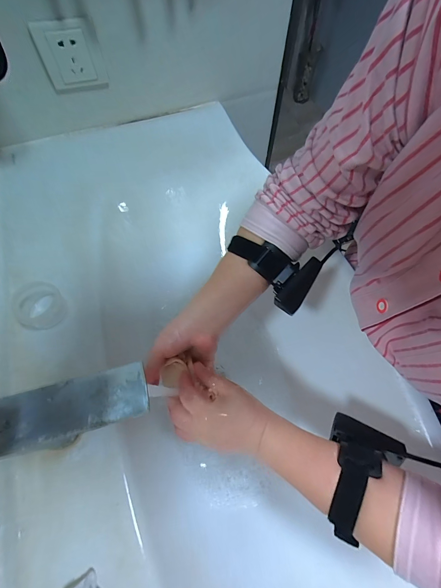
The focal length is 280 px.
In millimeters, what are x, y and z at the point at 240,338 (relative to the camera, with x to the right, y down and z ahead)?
(36, 80, 507)

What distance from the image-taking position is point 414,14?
0.163 meters

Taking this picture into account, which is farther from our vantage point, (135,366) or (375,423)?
(375,423)

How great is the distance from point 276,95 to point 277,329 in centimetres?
50.6

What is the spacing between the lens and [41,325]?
0.388 metres

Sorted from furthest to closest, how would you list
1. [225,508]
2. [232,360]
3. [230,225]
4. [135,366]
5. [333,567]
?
1. [230,225]
2. [232,360]
3. [225,508]
4. [333,567]
5. [135,366]

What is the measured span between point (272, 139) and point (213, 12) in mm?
296

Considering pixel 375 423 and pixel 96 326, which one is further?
pixel 96 326

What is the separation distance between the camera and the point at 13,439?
0.662ft

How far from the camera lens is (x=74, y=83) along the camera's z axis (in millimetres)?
474

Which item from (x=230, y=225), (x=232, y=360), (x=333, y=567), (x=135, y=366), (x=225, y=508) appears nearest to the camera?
(x=135, y=366)

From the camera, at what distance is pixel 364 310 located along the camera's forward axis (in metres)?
0.322

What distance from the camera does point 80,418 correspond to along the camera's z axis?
0.684 feet

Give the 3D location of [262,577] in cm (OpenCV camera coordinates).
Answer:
(4.9, 33.5, 33.3)

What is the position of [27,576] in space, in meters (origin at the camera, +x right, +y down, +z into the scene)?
(-0.186, 0.272, 0.272)

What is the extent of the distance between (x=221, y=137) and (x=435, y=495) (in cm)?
57.1

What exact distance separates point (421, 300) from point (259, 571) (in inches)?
14.28

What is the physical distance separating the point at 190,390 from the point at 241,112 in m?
0.589

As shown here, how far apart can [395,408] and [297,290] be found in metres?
0.206

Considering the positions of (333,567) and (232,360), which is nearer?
(333,567)

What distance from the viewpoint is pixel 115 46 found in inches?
17.98

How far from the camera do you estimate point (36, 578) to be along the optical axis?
0.273m

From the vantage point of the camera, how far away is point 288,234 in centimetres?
30.9
